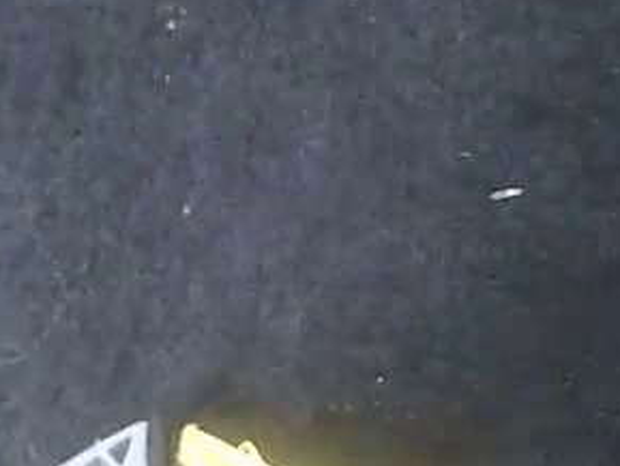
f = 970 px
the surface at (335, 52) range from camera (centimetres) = 15
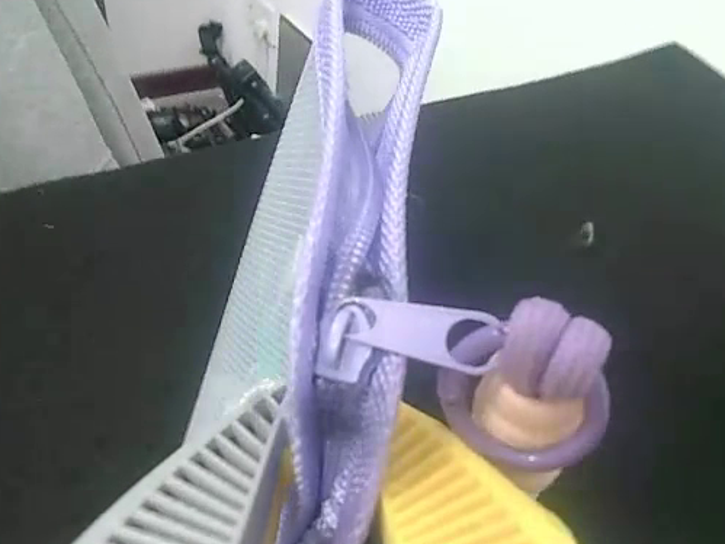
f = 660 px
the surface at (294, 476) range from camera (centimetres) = 12
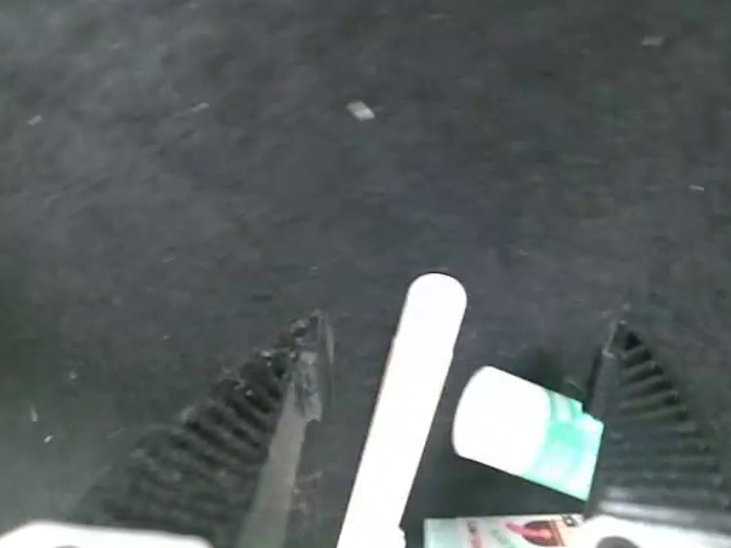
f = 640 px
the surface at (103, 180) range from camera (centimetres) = 14
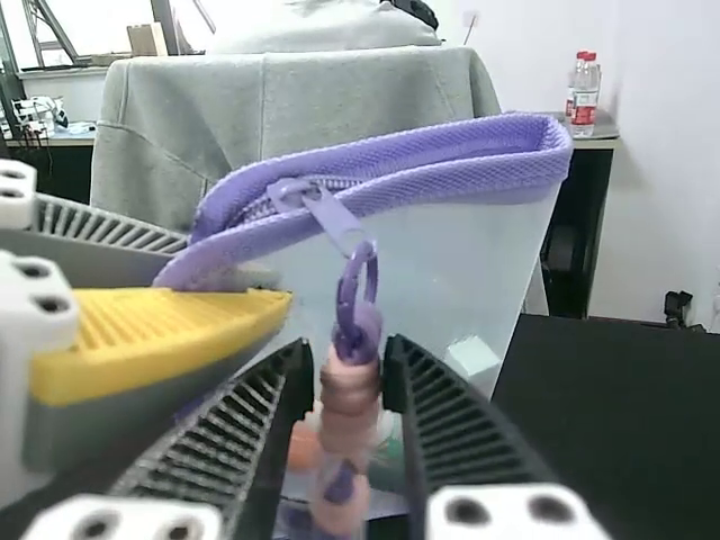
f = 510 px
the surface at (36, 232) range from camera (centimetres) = 12
